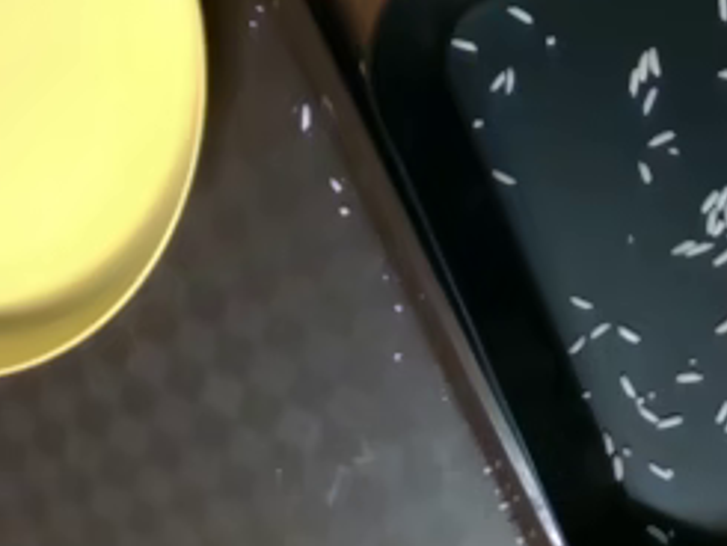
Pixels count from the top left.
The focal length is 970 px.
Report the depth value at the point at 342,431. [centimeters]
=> Approximately 27.7 centimeters.
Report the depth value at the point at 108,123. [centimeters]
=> 27.2 centimeters or so.
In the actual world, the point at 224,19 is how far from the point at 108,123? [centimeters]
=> Just about 4.6 centimeters.
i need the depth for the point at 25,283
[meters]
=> That's 0.293 meters.
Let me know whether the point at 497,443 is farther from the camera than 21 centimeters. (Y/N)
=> Y.
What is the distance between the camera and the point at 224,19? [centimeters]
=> The depth is 25.6 centimeters.
